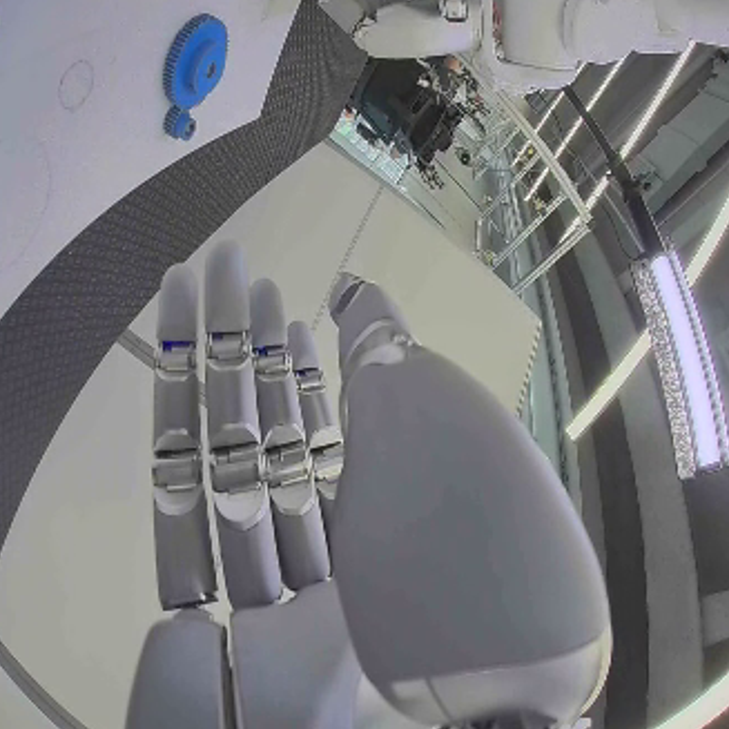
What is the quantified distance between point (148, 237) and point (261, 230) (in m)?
0.927

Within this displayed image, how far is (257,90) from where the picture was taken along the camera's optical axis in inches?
9.95

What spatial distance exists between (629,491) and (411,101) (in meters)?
2.463

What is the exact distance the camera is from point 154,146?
173 millimetres

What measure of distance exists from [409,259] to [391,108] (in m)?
0.868

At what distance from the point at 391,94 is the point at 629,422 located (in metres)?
2.418

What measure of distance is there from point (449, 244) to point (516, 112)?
0.602 metres

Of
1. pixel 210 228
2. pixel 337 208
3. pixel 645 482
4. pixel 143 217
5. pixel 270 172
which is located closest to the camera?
pixel 143 217

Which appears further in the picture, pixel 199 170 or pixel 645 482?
pixel 645 482

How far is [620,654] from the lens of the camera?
1.083 meters

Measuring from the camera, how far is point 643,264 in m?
0.467

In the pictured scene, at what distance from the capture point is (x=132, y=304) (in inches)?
9.71

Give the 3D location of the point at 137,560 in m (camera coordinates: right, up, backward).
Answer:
(-0.811, -0.528, -0.794)

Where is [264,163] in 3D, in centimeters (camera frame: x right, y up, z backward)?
(-14.4, 23.0, -38.6)

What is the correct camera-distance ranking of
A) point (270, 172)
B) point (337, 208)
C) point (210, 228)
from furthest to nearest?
point (337, 208)
point (270, 172)
point (210, 228)

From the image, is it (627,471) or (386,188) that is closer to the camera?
(386,188)

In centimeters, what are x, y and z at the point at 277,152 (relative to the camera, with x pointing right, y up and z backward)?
(-13.2, 25.6, -40.6)

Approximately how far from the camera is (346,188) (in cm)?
113.0

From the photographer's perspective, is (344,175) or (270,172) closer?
(270,172)

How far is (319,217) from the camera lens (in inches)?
43.59

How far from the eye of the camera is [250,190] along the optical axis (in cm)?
39.6

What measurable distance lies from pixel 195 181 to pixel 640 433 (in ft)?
8.468

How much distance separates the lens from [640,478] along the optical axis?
148.7 centimetres
